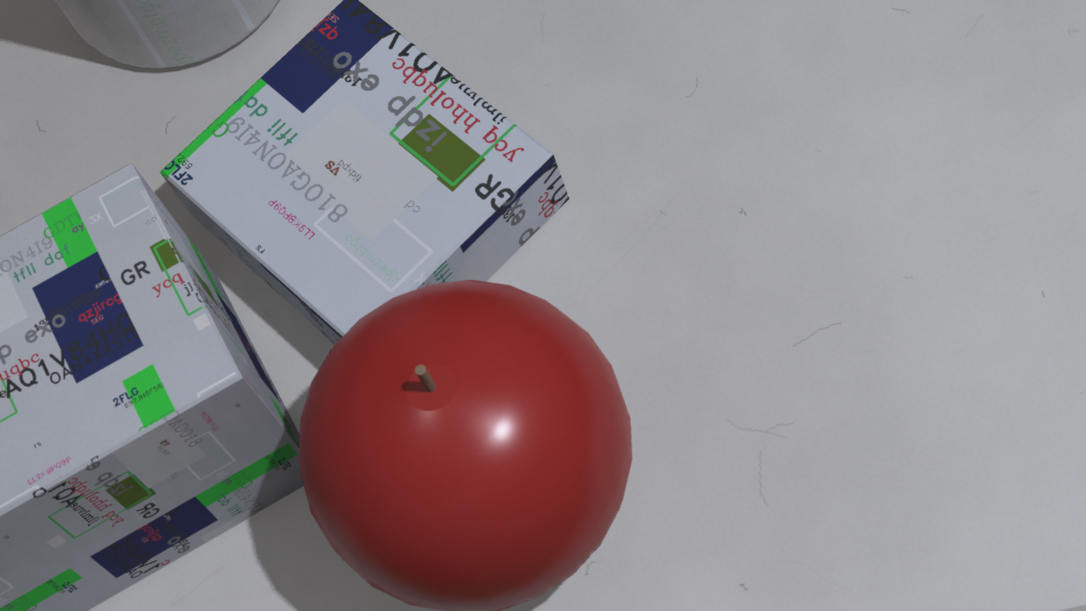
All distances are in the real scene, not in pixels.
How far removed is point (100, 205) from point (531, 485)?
5.26 inches

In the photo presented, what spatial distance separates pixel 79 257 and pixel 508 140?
117 mm

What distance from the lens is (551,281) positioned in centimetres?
54.4

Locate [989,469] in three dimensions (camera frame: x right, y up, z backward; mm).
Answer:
(111, -41, -500)

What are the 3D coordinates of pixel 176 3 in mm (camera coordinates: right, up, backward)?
(-103, 85, -565)

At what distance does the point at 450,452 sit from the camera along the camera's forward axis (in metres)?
0.449

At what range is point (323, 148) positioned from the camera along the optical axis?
0.543m

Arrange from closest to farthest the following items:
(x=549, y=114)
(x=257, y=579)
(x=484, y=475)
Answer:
(x=484, y=475), (x=257, y=579), (x=549, y=114)

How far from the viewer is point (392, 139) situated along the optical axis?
0.540 meters

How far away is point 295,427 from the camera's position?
535mm

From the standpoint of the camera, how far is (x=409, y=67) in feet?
1.802

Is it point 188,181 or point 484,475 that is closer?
point 484,475

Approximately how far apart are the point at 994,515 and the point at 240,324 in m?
0.206

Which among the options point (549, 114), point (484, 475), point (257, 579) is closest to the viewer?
point (484, 475)

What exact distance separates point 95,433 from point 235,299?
0.095 m

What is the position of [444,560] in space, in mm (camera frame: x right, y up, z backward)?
(-22, -58, -456)

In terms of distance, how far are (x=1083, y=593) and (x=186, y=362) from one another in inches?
8.71

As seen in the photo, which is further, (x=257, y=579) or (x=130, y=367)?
(x=257, y=579)

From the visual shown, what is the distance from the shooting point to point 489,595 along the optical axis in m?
0.465

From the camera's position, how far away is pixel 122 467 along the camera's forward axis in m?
0.477

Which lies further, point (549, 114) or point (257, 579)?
point (549, 114)

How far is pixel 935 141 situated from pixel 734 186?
0.055 metres

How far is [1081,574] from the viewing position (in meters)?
0.485
